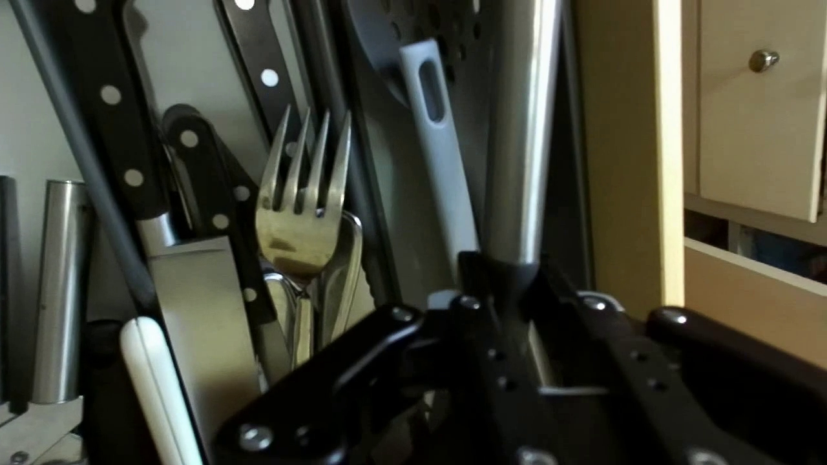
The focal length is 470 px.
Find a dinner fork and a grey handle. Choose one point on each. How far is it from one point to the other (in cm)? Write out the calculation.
Dinner fork: at (303, 233), depth ≈ 21.5 cm
Grey handle: at (443, 148), depth ≈ 22.5 cm
Difference across the image ≈ 7.6 cm
Depth difference = 22.5 - 21.5 = 1.0 cm
Total distance = √(difference across the image² + depth difference²) = √(7.6² + 1.0²) = 7.7 cm
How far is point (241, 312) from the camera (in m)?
0.231
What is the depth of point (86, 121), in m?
0.194
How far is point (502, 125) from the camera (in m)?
0.148
